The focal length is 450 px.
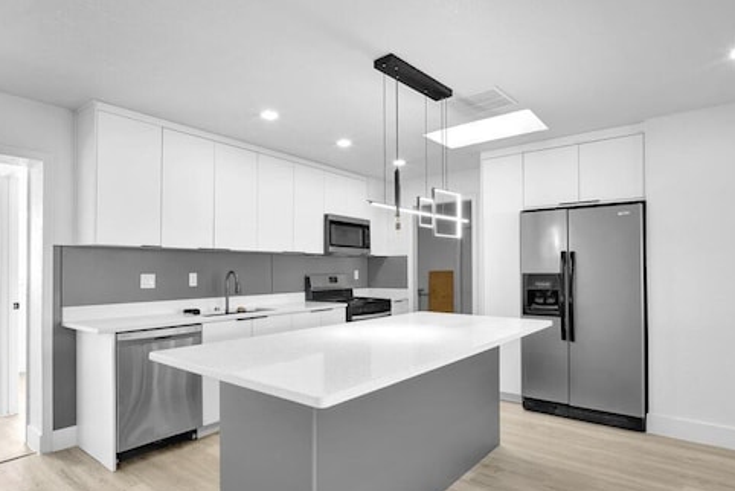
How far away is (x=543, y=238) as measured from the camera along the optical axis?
13.2ft

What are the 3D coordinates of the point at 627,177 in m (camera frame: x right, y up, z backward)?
(2.10, 0.54, -3.81)

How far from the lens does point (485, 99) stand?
10.1 feet

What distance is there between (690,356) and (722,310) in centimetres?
39

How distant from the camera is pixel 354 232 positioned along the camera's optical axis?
5.29 m

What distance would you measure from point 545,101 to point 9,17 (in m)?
3.07

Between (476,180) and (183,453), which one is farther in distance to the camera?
(476,180)

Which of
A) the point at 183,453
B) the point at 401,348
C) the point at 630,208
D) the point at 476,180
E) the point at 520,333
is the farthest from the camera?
the point at 476,180

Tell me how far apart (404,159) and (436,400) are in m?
2.89

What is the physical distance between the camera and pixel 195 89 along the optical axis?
288 cm

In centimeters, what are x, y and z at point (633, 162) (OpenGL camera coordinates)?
(213, 66, -378)

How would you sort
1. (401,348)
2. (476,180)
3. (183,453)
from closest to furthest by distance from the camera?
(401,348), (183,453), (476,180)

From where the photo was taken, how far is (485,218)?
4.47 m

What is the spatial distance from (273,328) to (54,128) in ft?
7.15

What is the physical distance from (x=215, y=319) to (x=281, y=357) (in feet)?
5.49

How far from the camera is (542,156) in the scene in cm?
421

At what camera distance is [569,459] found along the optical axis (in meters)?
2.99

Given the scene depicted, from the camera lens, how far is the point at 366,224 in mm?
5488

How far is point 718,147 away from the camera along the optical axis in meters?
3.39

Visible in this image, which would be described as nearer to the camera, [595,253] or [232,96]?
[232,96]

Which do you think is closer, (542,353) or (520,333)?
(520,333)

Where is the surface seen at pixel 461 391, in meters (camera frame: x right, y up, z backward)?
(0.56, -0.88, -2.73)

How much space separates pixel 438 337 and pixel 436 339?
0.05 m
